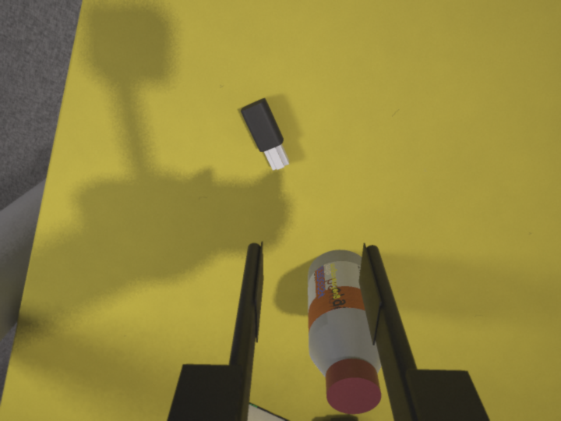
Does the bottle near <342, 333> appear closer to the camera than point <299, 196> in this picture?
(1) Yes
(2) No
(1)
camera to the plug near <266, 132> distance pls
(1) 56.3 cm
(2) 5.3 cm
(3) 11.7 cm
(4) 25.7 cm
(4)
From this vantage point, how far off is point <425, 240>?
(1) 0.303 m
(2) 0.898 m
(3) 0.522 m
(1)
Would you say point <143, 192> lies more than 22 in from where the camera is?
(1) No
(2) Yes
(1)
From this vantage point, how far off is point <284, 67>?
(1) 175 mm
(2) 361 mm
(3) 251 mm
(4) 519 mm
(3)
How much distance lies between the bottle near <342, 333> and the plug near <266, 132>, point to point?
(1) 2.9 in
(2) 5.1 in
(2)
